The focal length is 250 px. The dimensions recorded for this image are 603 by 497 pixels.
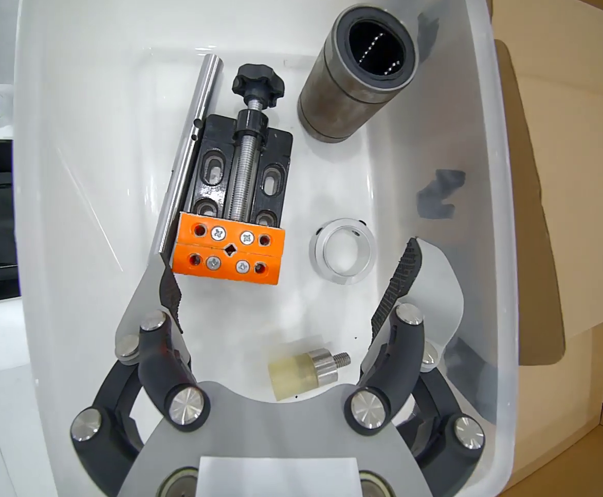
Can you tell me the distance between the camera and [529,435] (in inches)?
10.52

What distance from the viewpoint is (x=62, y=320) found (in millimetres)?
149

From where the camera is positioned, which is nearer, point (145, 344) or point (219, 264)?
point (145, 344)

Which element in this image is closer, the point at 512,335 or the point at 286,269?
the point at 512,335

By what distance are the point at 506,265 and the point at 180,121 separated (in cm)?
21.5

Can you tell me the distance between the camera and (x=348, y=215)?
0.20 metres

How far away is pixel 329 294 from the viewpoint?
198 mm

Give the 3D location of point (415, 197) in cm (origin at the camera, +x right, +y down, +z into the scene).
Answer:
(7.6, -3.3, 17.1)

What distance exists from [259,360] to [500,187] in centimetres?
18.4

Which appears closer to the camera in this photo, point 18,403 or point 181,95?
point 181,95

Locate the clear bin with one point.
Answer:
(66,104)

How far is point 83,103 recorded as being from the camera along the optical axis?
5.87 inches

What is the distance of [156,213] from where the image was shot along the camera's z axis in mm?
163

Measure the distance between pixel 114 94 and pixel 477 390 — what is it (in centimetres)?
28.9

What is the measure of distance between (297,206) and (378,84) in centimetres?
9.5

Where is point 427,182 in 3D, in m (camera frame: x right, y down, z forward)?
(0.079, -0.041, 0.160)

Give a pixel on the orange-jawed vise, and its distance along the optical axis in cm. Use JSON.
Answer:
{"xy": [232, 201], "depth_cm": 14.4}

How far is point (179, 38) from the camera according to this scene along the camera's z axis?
161 mm

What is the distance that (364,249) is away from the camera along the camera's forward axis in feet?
0.67
